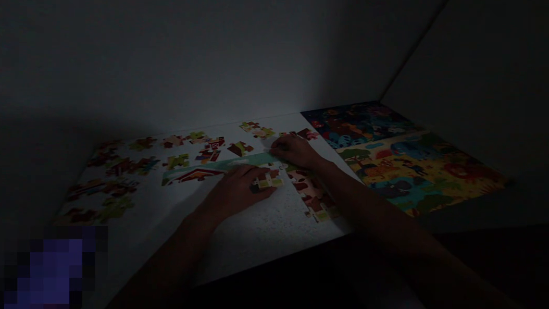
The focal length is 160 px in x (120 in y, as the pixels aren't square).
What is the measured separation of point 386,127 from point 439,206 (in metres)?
0.307

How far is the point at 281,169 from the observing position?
1.224 ft

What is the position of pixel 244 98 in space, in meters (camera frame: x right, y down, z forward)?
(-0.093, -0.234, 0.517)

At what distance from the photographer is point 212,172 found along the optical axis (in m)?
0.373

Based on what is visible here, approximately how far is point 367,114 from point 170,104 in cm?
62.5

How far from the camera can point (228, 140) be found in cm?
45.7

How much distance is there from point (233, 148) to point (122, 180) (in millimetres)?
253

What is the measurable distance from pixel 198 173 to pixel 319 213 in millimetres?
281

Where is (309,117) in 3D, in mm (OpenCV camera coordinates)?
(116, -165, 532)

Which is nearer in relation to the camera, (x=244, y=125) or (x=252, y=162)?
(x=252, y=162)

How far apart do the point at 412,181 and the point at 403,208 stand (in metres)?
0.091

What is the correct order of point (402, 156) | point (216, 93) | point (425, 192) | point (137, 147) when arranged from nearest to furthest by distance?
1. point (425, 192)
2. point (402, 156)
3. point (137, 147)
4. point (216, 93)

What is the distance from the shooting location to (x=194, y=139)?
0.463 meters

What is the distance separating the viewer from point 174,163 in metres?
0.401

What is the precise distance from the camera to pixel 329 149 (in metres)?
0.414

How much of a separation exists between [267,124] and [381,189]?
378mm

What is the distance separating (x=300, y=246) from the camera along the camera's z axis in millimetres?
256

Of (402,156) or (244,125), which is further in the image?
(244,125)

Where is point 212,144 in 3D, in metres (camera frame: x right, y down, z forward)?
(-0.164, -0.034, 0.443)

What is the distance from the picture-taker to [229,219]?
292mm

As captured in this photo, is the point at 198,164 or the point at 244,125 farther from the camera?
the point at 244,125

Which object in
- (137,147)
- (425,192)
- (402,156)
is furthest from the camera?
(137,147)

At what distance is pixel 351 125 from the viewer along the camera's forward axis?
49.1cm
